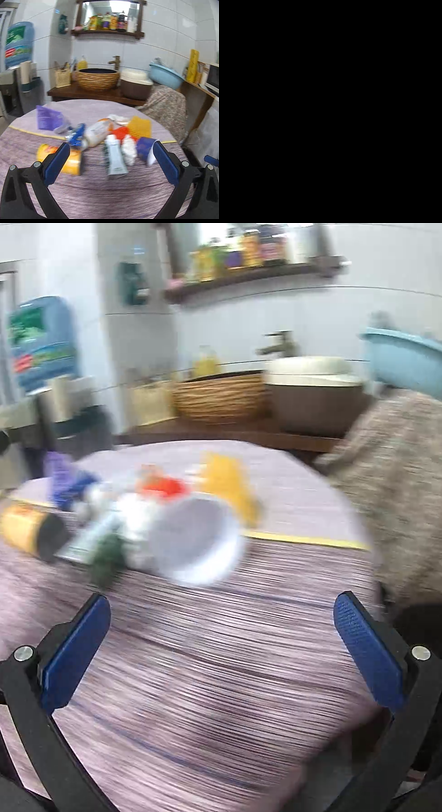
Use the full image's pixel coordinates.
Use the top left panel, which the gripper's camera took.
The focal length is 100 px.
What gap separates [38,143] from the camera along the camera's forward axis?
0.289 metres

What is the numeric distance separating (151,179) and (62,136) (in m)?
0.327

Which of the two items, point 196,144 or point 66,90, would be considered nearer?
point 196,144

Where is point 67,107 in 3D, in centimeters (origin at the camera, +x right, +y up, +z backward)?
(-22.5, 1.3, -51.9)

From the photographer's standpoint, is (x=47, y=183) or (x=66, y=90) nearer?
(x=47, y=183)

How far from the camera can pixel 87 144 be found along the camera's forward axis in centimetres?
28.5

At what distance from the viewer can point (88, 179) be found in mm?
220

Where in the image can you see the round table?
(18, 151)

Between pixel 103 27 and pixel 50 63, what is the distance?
2.007ft

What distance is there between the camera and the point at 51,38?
0.620m

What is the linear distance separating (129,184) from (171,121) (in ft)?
2.270

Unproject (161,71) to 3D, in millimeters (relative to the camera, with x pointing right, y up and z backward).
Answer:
(401, 296, -694)

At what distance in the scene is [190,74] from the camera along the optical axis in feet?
2.563

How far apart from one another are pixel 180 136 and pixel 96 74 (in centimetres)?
92.9

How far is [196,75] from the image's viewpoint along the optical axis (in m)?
0.748

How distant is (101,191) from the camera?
0.636 feet

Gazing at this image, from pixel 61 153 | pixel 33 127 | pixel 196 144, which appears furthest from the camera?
pixel 196 144

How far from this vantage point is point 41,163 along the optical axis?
0.203 feet
